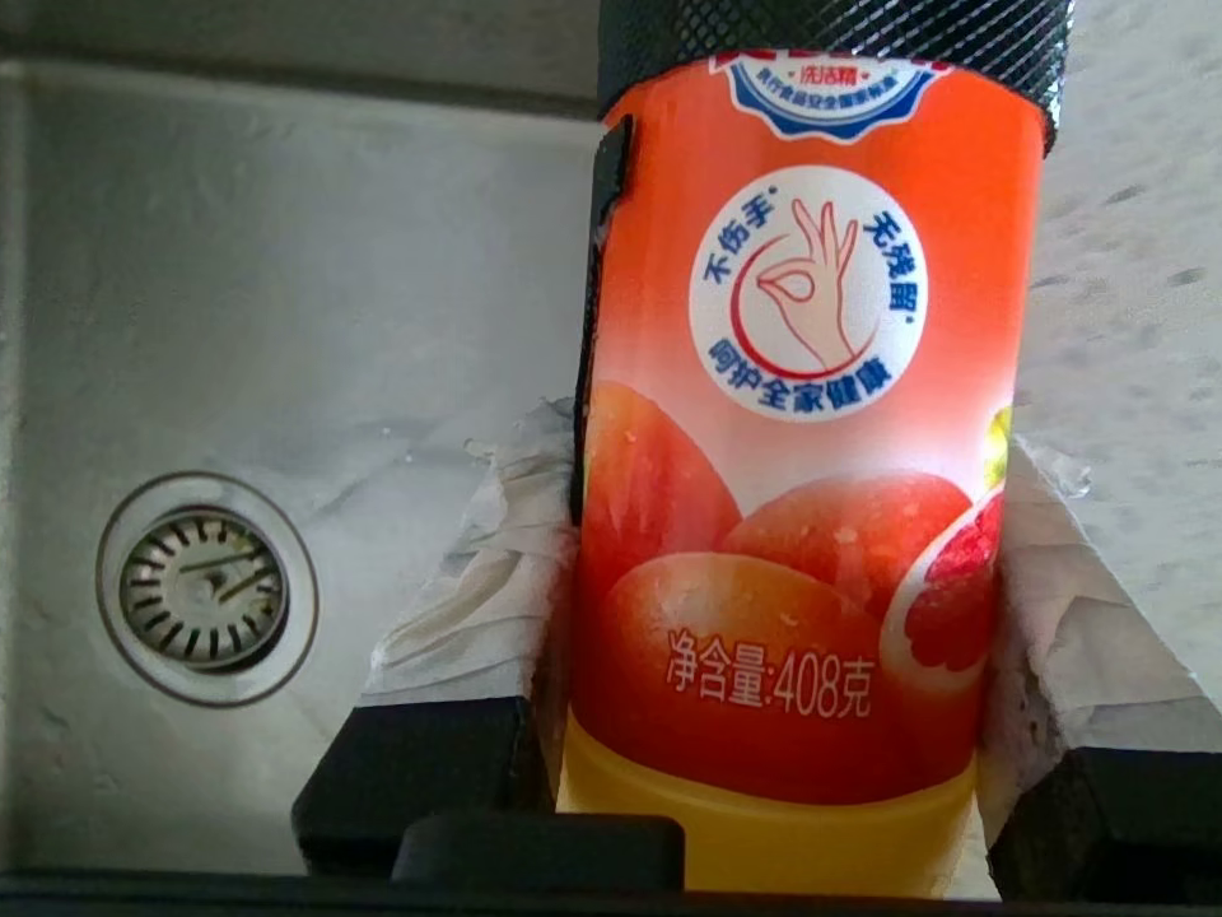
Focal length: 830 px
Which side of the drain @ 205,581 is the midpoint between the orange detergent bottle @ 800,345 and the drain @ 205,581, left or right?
right

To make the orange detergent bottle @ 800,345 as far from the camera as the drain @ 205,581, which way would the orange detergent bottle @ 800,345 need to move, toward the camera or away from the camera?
away from the camera

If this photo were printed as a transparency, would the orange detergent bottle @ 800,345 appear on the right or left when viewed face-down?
left

